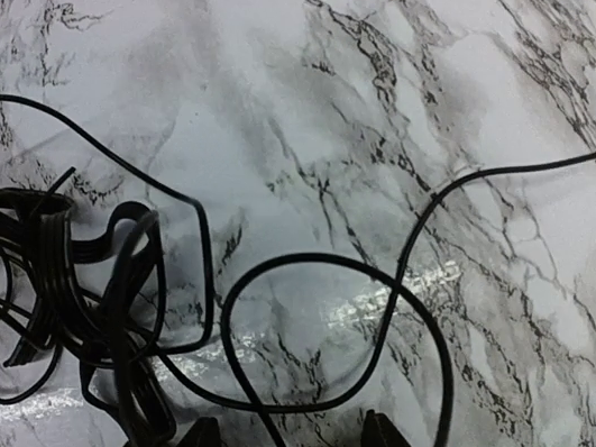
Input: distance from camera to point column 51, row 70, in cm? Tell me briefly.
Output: The camera sees point column 51, row 70 at a depth of 12.1 centimetres.
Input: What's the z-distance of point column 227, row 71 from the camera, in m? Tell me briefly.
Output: Point column 227, row 71 appears at a camera distance of 0.119 metres.
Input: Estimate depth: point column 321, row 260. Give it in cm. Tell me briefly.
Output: From the viewpoint of this photo, point column 321, row 260 is 10.5 centimetres away.
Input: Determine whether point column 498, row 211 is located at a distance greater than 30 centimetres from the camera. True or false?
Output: false
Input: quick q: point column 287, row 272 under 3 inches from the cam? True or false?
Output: false
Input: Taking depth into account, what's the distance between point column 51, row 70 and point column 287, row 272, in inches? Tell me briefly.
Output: Measured in 3D, the distance from point column 51, row 70 to point column 287, row 272 is 4.7 inches.
